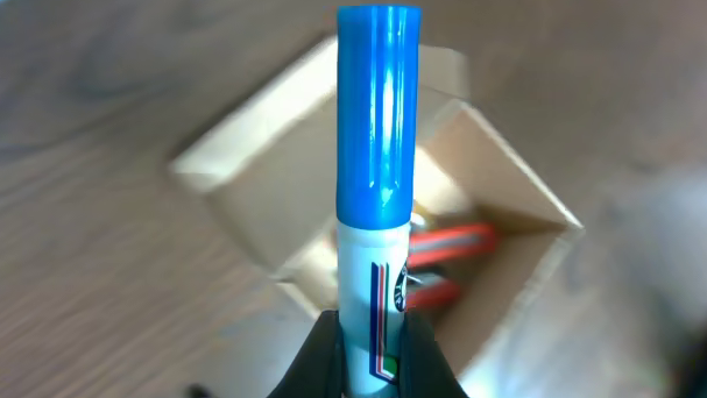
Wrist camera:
The spot at 331,326 — depth? Give it in m. No need to be exact. Leave out the unit.

0.08

farther from camera: the blue-capped marker at 380,162 than the spot at 213,267? Yes or no?

No

What's the camera's distance to the spot at 301,199? Give it in m. No need to be exact. Leave out the unit.

0.28

Say how far the spot at 232,161 is from the blue-capped marker at 380,162. Give it in m. No need to be exact. Leave out the unit.

0.29

Work out how far the spot at 232,161 is from the camera's viewpoint. Give it in m. No need to be exact. Leave out the unit.

0.34

In three-dimensional space, how far apart are the spot at 319,126 and the spot at 213,267? Give it in m. No need to be exact. Leave out the unit.

0.15

Calculate the distance from the spot at 140,85 to the spot at 667,91. Give it in m. No need to be exact. Leave out the unit.

0.60

How far from the camera would you say the spot at 667,91 is? Give it in m. No need to be exact. Leave out the unit.

0.46

